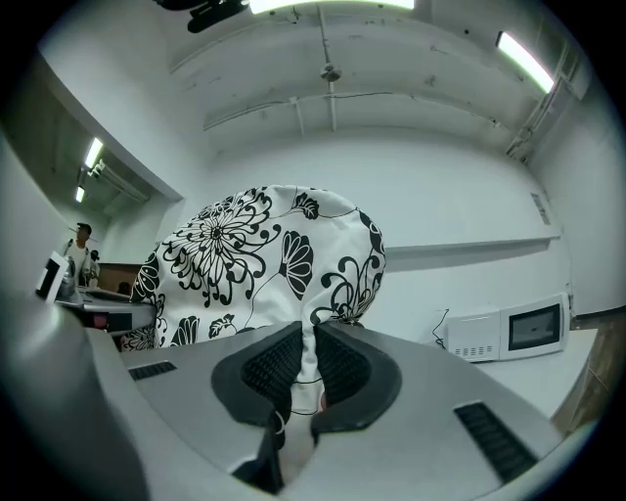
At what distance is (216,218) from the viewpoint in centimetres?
14.8

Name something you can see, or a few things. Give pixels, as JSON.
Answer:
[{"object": "cushion", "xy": [259, 265]}]

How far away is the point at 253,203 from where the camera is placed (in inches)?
5.94

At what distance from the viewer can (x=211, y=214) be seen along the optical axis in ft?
0.491

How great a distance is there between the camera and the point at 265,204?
0.489 feet

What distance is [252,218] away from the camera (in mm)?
148

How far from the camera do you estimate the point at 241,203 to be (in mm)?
152

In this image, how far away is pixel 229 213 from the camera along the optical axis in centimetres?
14.9

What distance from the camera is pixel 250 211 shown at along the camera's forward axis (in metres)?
0.149
